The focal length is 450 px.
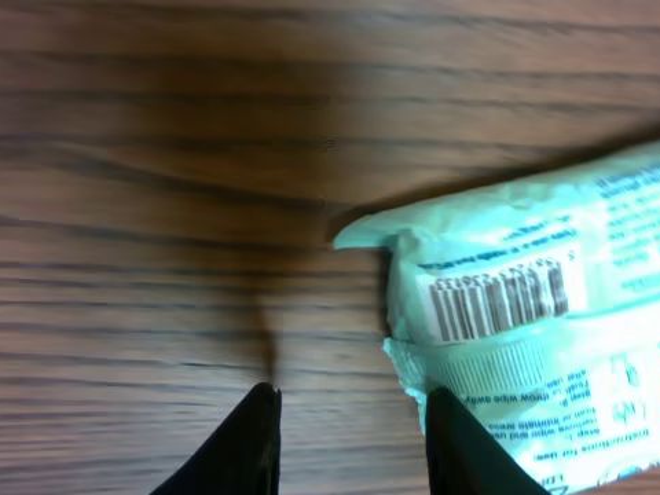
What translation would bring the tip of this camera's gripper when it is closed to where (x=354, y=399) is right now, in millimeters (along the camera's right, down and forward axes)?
(-2, 3, 16)

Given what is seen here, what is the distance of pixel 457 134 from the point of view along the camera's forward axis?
0.295 ft

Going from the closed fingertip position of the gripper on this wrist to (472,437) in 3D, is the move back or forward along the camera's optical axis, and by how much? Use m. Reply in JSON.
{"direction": "back", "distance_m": 0.026}

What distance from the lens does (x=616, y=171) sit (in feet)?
0.312

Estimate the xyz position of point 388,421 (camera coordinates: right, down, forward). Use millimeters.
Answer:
(15, 45, 114)

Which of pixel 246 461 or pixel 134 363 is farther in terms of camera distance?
pixel 134 363

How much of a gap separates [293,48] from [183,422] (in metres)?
0.086

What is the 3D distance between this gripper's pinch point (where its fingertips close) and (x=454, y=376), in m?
0.024

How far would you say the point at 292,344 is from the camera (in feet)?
0.338

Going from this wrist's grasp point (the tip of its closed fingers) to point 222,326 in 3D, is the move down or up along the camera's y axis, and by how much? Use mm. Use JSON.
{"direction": "up", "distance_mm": 17}

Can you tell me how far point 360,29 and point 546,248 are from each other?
61 millimetres

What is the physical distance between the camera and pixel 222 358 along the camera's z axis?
0.103 meters

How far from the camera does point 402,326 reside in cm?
10.1

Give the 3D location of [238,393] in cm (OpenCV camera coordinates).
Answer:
(-2.1, 3.4, 10.6)

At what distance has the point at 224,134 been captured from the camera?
3.38 inches

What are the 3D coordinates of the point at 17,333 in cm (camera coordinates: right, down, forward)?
(-6.3, 1.7, 9.6)

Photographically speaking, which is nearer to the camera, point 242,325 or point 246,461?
point 246,461

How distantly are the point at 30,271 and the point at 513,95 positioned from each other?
102mm

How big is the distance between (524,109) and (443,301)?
1.76 inches

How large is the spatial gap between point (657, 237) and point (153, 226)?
11.2cm

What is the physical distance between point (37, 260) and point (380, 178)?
0.069m

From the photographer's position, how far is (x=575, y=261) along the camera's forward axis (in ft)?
0.323

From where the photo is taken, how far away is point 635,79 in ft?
0.293

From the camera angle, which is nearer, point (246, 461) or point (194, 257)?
point (246, 461)

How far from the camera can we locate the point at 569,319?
10.2 centimetres
